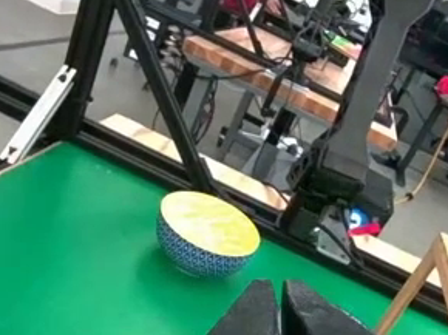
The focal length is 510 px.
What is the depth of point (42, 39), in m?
3.826
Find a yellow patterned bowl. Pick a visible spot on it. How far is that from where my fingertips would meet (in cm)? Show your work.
Where the fingertips would meet: at (290, 309), depth ≈ 10.9 cm
Yellow patterned bowl: at (206, 232), depth ≈ 56.9 cm
Forward = object depth - fingertip depth = 56.9 - 10.9 = 46.0 cm
Right of the fingertips ≈ -5.0 cm
Down from the fingertips ≈ -0.8 cm
Total distance = √(forward² + right² + down²) = √(46.0² + (-5.0)² + (-0.8)²) = 46.3 cm
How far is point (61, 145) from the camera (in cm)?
71.3
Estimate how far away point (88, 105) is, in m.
0.777
